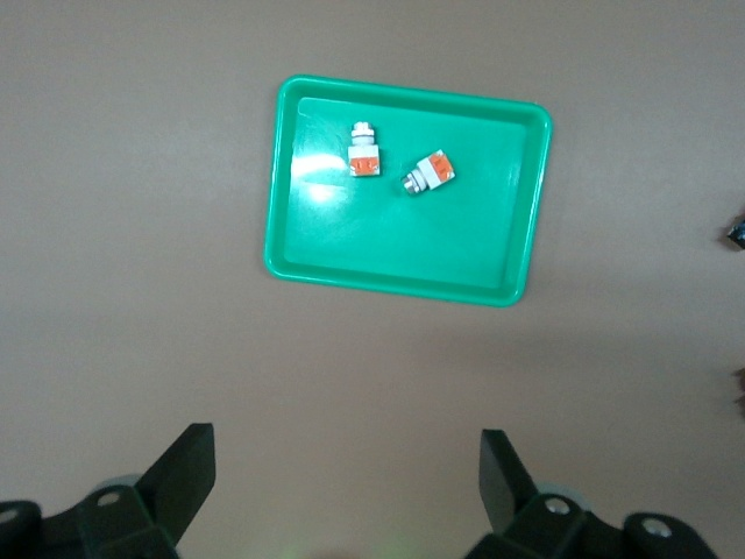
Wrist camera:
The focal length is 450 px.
| the green tray - width | 0.334 meters |
